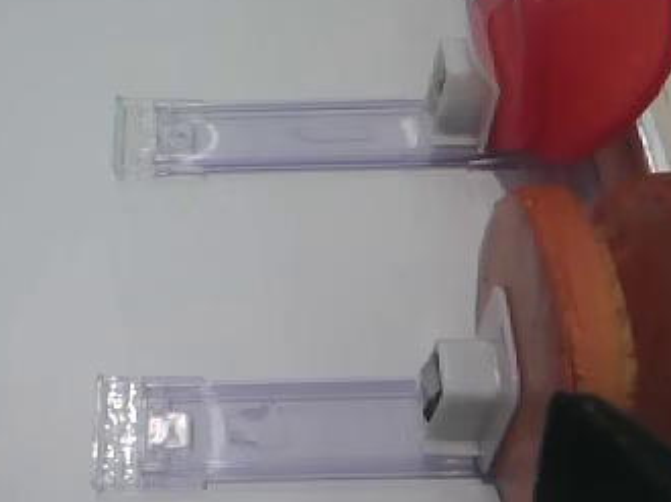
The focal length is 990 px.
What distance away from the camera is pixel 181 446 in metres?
0.333

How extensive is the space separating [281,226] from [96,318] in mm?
79

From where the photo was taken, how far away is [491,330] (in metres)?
0.312

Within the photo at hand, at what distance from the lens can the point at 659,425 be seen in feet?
0.949

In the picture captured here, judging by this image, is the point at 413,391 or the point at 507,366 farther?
the point at 413,391

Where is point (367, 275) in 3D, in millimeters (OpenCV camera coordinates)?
(12, 9, 375)

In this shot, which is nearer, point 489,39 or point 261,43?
point 489,39

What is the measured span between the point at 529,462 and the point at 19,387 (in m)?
0.172

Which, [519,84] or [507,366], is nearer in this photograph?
[507,366]

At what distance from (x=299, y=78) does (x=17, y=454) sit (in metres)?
0.196

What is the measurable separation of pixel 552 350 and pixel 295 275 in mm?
130

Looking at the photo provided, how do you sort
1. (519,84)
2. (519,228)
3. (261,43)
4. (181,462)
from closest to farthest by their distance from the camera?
(519,228), (181,462), (519,84), (261,43)

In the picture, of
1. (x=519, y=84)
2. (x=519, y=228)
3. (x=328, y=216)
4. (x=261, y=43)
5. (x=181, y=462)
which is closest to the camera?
(x=519, y=228)

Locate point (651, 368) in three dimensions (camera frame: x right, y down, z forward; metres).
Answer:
(0.088, 0.033, 0.293)

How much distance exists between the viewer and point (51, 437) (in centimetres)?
33.1

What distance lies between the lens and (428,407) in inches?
12.44

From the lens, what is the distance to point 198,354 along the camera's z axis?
0.351 m

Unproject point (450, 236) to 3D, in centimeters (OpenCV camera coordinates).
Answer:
(4.4, -0.6, 38.7)

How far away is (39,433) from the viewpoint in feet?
1.088

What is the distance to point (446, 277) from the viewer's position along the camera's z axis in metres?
0.376

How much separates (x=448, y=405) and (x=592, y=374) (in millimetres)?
64

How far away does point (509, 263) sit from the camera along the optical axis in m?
0.296

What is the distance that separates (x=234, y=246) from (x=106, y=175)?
0.063 m
